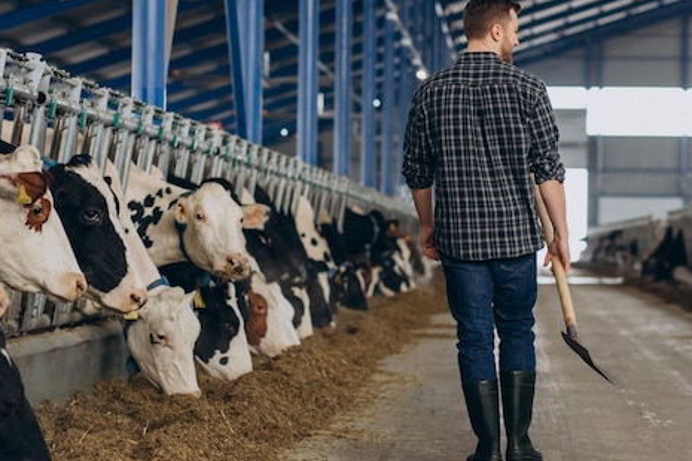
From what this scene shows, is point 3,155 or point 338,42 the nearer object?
point 3,155

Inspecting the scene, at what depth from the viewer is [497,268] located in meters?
5.99

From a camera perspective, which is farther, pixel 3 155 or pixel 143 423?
pixel 143 423

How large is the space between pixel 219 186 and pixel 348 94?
52.4ft

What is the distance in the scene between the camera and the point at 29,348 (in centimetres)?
603

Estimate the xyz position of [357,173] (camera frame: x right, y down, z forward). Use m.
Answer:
(0.45, -2.15, 52.16)

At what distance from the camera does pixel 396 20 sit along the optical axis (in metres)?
26.8

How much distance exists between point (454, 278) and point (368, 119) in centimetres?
2077

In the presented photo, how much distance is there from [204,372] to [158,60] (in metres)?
3.71

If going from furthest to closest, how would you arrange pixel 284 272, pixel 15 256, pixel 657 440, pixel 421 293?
pixel 421 293 > pixel 284 272 > pixel 657 440 > pixel 15 256

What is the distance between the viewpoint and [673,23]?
53.4 meters

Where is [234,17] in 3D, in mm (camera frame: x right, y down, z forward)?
(-1076, -2059, 13372)

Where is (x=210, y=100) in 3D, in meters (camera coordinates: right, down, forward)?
(-3.86, -3.71, 39.54)

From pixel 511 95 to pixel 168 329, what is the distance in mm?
2036

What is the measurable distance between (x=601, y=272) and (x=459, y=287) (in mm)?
35091

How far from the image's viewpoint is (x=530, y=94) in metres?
6.01

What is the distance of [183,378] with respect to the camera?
679 cm

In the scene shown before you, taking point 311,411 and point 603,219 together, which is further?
point 603,219

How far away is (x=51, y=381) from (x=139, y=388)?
0.74 metres

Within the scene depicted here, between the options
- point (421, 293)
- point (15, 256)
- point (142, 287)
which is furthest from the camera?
point (421, 293)

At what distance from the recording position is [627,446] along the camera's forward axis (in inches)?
254

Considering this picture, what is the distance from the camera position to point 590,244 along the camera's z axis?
170ft

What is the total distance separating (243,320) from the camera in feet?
27.0
